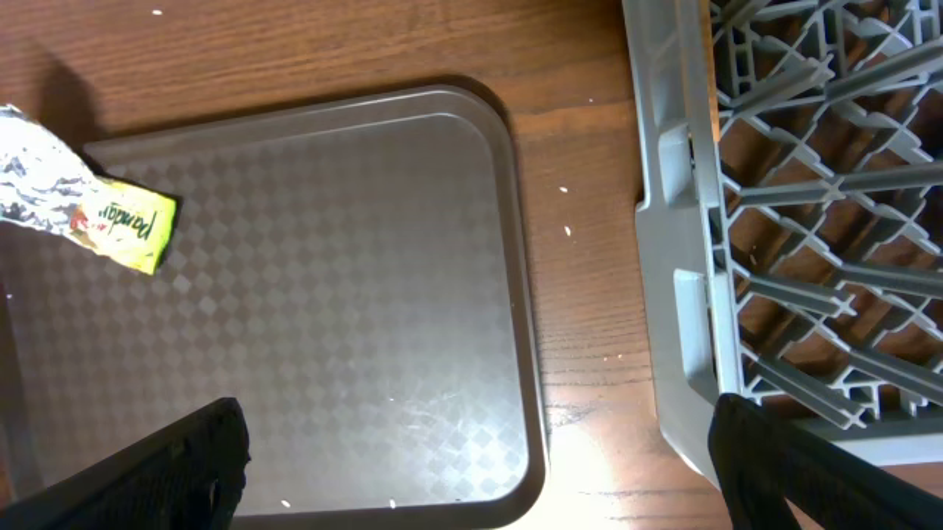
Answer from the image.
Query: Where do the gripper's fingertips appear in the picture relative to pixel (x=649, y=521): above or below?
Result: Above
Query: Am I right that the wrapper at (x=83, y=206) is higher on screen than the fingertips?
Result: Yes
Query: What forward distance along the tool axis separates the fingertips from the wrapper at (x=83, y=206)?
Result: 238 mm
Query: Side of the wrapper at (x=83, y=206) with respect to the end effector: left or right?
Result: Left
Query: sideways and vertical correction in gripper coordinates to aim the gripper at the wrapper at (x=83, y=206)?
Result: Left: 265 mm / down: 29 mm
